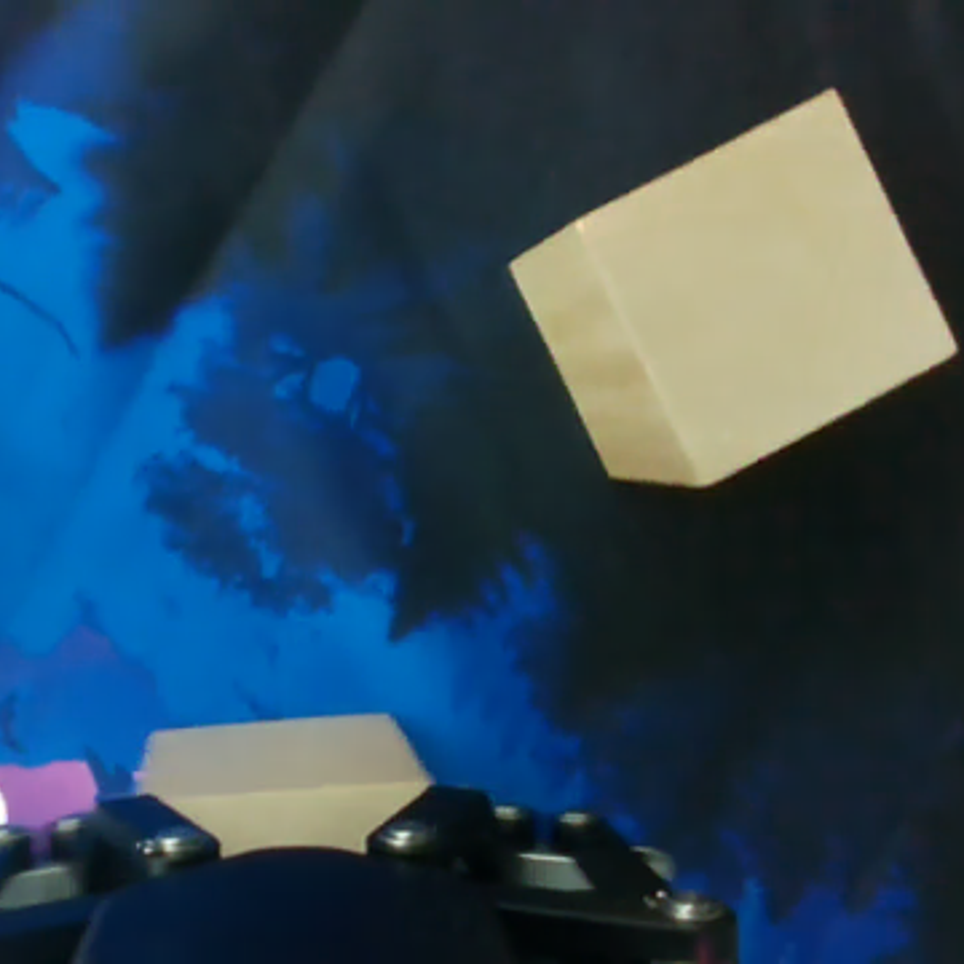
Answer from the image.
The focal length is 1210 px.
Determine the physical width of the block located at [732, 306].
79 mm.

Where along the depth axis is the block located at [732, 306], counting from the camera?
239 mm.

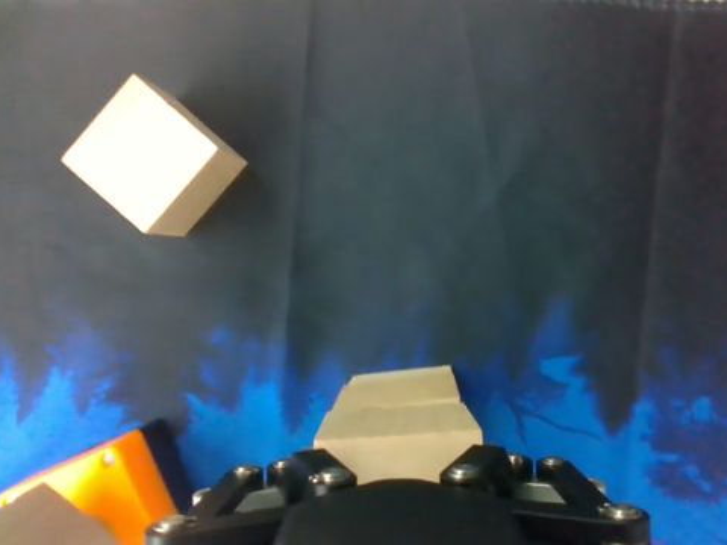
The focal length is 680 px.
Where along the depth axis is the block located at [152, 159], counting from the camera?
364 mm.

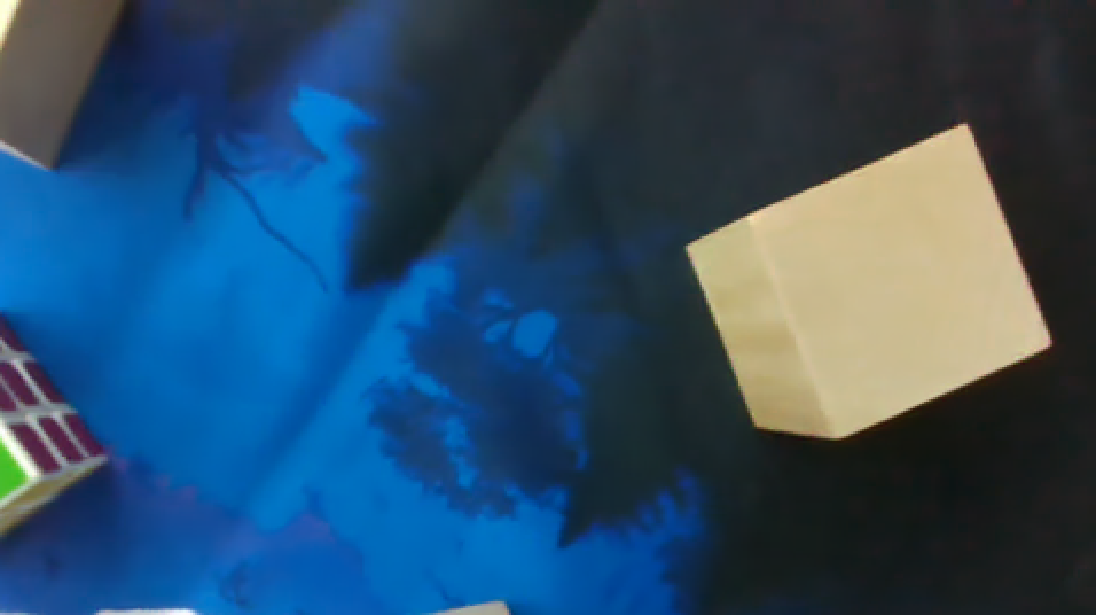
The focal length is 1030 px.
Where along the depth axis is the block located at [863, 278], counting from the camera?
251 mm.

